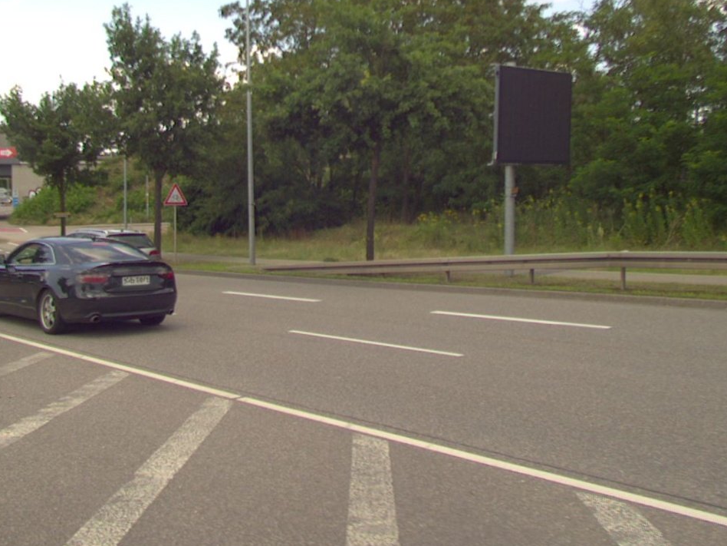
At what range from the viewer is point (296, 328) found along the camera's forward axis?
11282 millimetres

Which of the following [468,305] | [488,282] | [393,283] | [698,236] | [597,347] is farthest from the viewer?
[698,236]

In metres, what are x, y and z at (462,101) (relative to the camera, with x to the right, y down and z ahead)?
(2.38, -4.08, 18.79)

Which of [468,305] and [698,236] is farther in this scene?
[698,236]

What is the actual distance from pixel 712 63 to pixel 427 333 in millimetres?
16905

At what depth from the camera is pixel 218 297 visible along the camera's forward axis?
946 centimetres

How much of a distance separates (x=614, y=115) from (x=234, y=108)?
58.4 feet

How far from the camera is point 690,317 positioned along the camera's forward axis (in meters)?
12.4

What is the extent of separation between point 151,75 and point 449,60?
39.2ft

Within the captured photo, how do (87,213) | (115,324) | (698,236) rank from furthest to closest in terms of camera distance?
1. (87,213)
2. (698,236)
3. (115,324)

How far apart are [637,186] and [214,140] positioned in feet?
49.9

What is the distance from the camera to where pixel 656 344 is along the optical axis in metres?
9.89

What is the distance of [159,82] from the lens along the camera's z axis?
2658cm

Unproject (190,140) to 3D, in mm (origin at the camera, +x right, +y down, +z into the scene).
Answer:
(-6045, -4497, 26080)

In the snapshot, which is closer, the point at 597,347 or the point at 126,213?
the point at 597,347

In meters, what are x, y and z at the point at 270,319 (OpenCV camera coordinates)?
(-1.53, 0.73, 12.39)

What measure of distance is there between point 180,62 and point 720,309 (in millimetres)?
19107

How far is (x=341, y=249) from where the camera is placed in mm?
30339

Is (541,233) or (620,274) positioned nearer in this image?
(620,274)

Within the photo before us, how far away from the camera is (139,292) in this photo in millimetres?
8893

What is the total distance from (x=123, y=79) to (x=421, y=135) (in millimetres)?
12811

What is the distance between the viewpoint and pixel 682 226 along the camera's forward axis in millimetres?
23795

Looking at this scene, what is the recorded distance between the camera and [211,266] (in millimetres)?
9513
